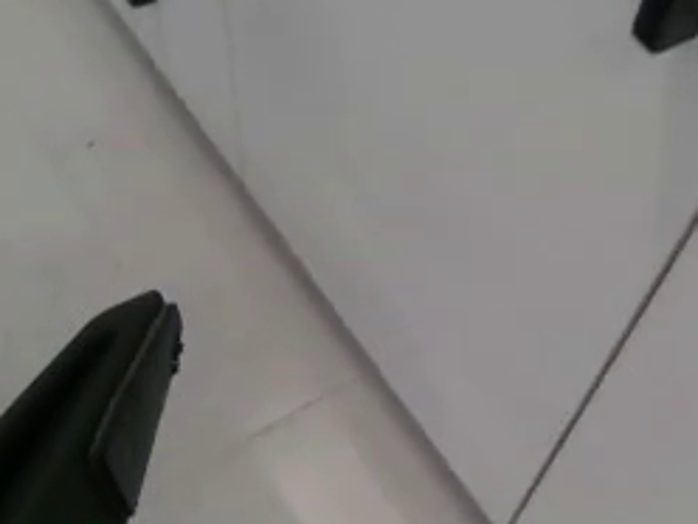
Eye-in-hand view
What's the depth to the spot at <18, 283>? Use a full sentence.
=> From the look of it, the spot at <18, 283> is 35.7 inches from the camera.
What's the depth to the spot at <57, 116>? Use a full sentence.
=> From the look of it, the spot at <57, 116> is 39.3 inches from the camera.
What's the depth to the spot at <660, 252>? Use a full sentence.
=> From the look of it, the spot at <660, 252> is 14.4 inches from the camera.
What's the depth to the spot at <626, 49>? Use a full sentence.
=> From the look of it, the spot at <626, 49> is 13.1 inches from the camera.
